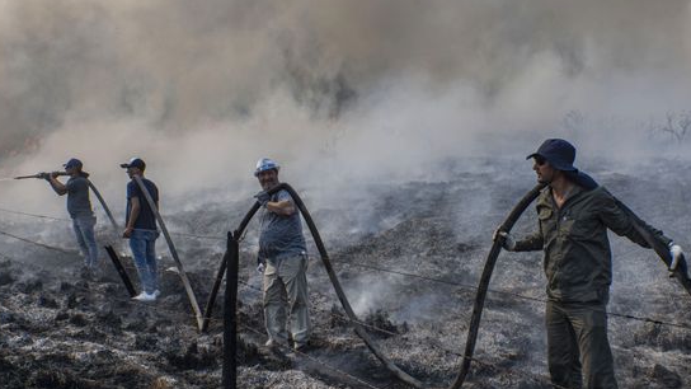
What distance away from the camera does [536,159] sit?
439 centimetres

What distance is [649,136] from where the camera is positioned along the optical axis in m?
21.0

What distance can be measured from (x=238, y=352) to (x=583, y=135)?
2034 cm

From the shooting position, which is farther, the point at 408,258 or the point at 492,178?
the point at 492,178

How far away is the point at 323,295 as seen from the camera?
9.03 m

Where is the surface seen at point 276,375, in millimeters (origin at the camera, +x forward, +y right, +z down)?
(5756, -663, 1739)

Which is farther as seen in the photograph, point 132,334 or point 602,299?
point 132,334

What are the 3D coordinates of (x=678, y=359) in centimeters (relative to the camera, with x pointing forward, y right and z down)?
(633, 349, 173)

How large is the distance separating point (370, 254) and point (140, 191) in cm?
424

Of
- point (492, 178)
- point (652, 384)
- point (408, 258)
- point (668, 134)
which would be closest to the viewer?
point (652, 384)

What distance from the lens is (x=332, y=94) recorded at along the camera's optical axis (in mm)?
32644

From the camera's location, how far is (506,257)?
9.82 metres

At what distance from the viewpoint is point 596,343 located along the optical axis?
4135mm

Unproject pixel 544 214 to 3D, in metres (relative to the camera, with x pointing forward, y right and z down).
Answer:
(4.57, 1.48, 0.15)

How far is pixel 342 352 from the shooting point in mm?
6424

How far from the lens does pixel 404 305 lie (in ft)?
27.8

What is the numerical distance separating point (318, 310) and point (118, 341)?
256cm

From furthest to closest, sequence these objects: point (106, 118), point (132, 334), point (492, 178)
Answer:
point (106, 118)
point (492, 178)
point (132, 334)

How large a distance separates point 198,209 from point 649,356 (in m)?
12.0

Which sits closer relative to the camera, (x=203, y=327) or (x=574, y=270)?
(x=574, y=270)

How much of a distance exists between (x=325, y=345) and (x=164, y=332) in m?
2.12

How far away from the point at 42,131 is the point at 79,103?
2.35 m

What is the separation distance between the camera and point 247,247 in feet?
41.4
